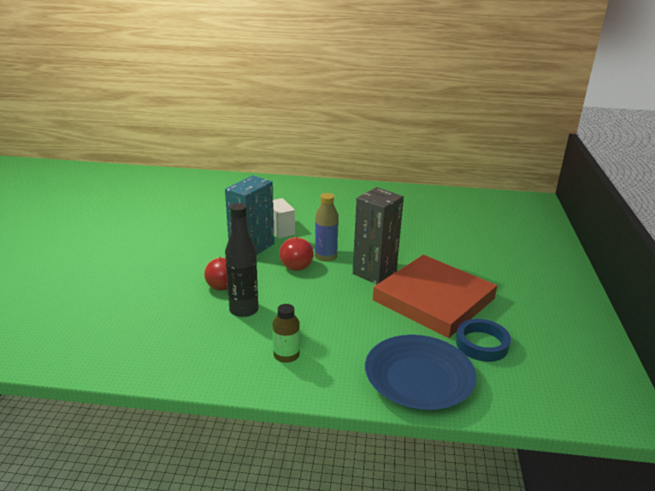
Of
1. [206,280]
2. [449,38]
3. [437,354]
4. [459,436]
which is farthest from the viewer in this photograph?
[449,38]

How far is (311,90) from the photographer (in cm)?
169.1

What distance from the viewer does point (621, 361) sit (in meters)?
1.104

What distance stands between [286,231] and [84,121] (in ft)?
2.622

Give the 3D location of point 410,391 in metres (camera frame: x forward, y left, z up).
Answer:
(1.018, -0.141, -0.249)

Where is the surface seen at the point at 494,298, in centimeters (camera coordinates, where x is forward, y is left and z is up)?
(127.0, -35.5, -11.2)

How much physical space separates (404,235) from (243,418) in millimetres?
687

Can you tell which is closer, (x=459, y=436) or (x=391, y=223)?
(x=459, y=436)

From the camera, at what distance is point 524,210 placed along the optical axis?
1653 mm

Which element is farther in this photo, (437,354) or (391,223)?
(391,223)

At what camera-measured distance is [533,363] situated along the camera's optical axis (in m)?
1.093

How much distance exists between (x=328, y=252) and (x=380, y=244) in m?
0.163

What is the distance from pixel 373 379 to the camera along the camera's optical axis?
3.339ft

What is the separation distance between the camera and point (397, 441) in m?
1.978

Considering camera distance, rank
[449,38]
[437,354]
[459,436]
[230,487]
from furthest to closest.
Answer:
[230,487] → [449,38] → [437,354] → [459,436]

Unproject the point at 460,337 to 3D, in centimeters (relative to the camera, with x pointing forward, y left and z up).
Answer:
(111.7, -24.9, -17.2)

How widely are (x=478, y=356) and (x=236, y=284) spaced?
475 millimetres

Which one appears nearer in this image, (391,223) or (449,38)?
(391,223)

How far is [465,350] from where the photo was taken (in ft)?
3.628

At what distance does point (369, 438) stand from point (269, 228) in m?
0.930

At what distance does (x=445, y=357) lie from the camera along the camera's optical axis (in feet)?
3.560

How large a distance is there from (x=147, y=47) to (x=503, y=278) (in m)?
1.153

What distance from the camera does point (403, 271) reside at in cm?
129.3
